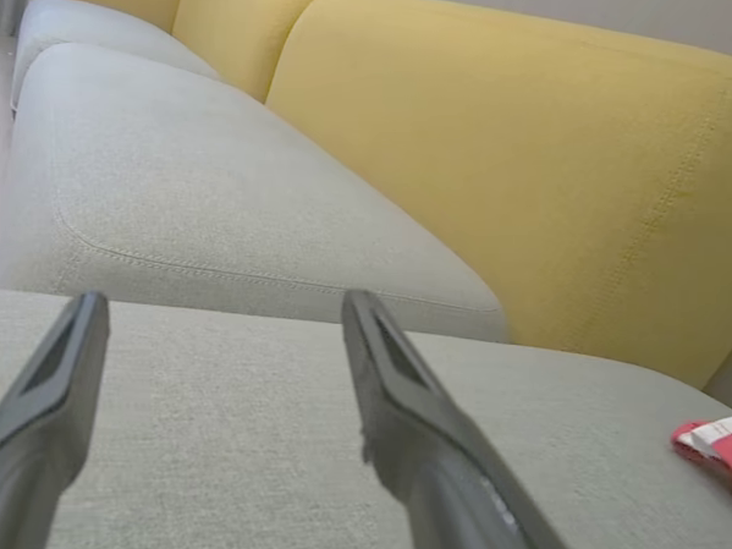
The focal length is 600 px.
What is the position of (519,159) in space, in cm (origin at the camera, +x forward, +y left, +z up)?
(85.0, -19.6, 15.2)

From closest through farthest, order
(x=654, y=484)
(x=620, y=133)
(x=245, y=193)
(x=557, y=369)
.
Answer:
(x=654, y=484), (x=557, y=369), (x=245, y=193), (x=620, y=133)

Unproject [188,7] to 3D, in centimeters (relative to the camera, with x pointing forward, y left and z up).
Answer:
(225.8, 68.7, 106.0)

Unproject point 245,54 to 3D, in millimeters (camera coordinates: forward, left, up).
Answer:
(1664, 338, 628)

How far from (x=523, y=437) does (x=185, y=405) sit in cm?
22.4

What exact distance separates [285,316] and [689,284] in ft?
1.577

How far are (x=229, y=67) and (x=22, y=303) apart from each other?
1.620 metres

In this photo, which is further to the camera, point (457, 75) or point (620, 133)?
point (457, 75)

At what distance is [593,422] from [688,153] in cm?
37.5

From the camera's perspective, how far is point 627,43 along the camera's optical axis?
820 millimetres

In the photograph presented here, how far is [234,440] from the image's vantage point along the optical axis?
0.852 feet

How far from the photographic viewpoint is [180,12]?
92.07 inches

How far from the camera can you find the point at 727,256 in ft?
2.548

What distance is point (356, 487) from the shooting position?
10.51 inches

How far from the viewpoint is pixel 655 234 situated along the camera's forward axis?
731mm

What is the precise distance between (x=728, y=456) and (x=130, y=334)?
39.7 centimetres

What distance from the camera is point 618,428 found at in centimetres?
48.9

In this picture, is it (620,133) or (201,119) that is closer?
(620,133)

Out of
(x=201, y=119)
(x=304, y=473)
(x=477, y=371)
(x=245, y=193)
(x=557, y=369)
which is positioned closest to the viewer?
(x=304, y=473)

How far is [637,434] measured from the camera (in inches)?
19.28

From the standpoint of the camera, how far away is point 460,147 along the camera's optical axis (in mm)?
941

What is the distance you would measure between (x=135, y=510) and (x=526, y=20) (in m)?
0.958
